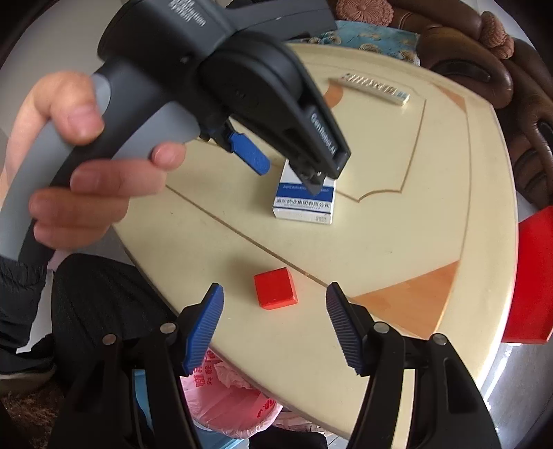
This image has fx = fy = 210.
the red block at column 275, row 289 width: 32 mm.
